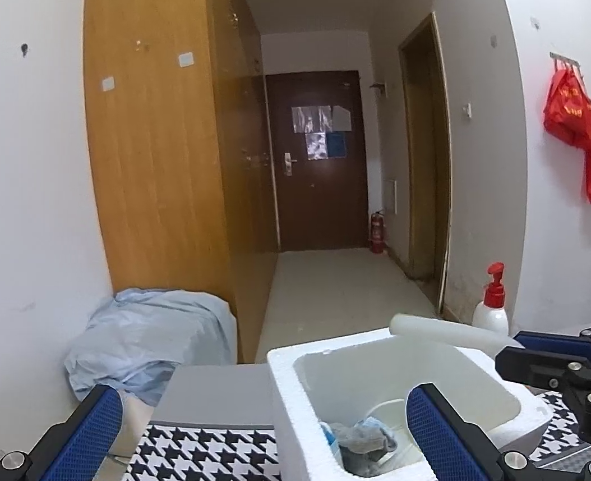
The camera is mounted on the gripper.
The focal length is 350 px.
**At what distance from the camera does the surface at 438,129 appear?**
90.0 in

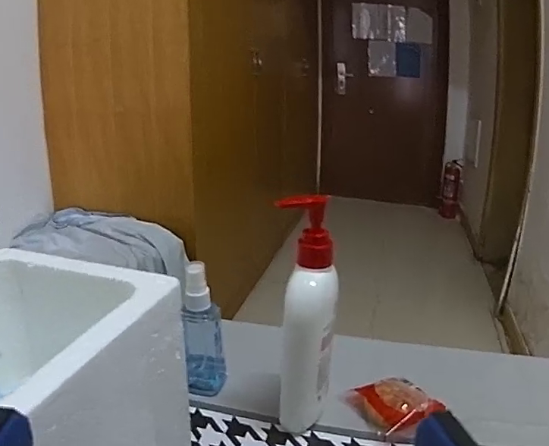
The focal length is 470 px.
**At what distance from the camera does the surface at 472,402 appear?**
16.0 in

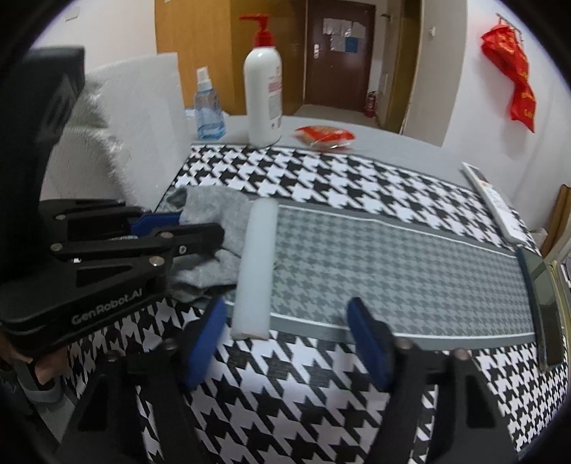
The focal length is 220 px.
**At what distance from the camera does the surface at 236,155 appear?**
10.8 in

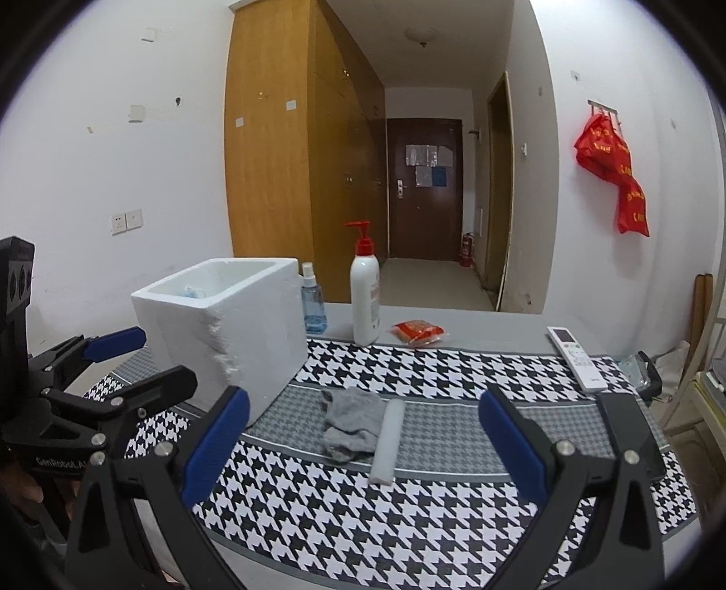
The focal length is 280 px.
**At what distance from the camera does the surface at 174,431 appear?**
10.6 in

